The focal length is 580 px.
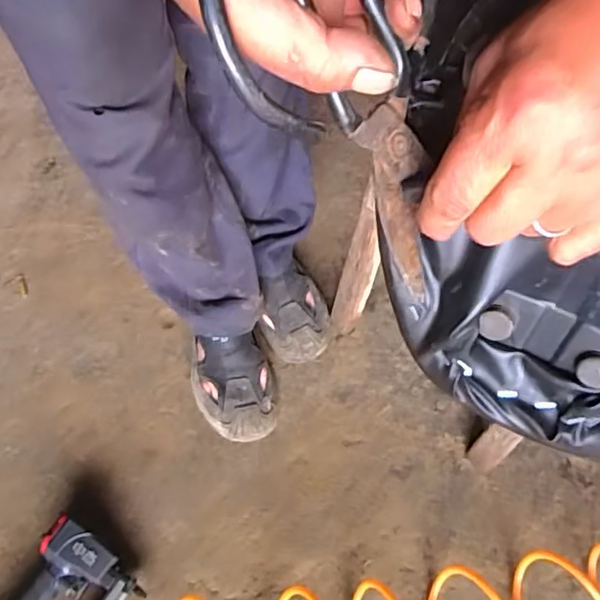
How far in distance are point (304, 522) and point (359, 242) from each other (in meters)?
0.36

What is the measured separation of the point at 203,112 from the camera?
0.71 metres

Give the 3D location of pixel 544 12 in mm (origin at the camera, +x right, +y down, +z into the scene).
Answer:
(90, -106, 223)

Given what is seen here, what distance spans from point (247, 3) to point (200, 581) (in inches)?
26.32

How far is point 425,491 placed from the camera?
2.492 ft

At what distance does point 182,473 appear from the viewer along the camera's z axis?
768mm

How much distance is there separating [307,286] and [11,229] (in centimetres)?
54.3

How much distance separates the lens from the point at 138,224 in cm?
63.7

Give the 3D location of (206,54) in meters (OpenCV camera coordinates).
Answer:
(-0.103, -0.267, 0.637)

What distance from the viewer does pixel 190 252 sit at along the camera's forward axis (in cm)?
69.2

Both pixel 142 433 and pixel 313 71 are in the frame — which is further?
pixel 142 433

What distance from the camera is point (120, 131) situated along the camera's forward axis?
0.51 m

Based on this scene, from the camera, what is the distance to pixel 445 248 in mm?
316

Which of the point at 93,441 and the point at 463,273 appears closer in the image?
the point at 463,273

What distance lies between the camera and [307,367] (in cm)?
85.2

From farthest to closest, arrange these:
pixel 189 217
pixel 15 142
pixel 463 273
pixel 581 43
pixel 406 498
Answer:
pixel 15 142
pixel 406 498
pixel 189 217
pixel 463 273
pixel 581 43

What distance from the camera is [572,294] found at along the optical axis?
30.7 cm

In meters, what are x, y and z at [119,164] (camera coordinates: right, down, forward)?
(-0.173, -0.129, 0.548)

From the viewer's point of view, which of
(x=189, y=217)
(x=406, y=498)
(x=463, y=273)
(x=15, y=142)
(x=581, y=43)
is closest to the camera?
(x=581, y=43)

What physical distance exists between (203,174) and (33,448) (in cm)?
44.9

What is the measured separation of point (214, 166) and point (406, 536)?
52.3cm

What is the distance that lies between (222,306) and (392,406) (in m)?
0.28
